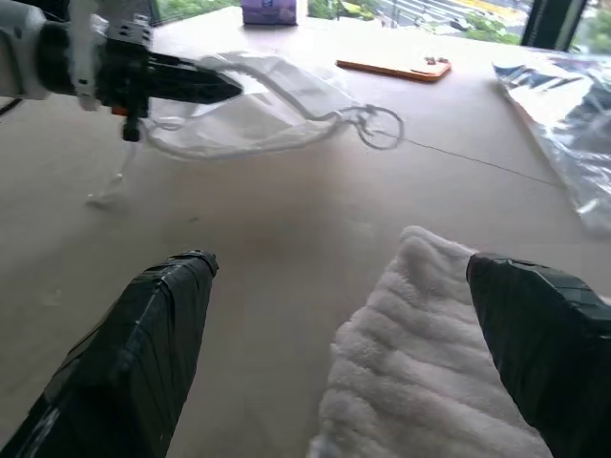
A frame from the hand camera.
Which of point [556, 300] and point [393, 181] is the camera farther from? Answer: Point [393, 181].
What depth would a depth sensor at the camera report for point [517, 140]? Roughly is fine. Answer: 36 centimetres.
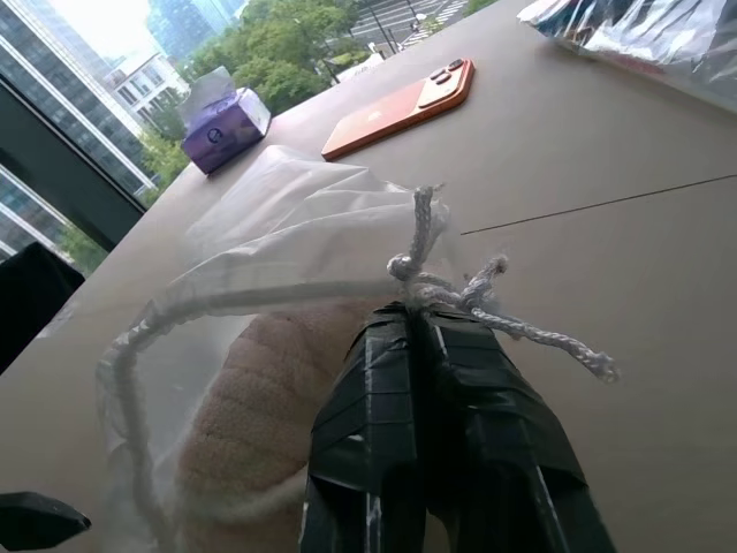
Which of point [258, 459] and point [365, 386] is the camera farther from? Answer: Point [258, 459].
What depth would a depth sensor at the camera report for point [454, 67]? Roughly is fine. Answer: 42 centimetres.
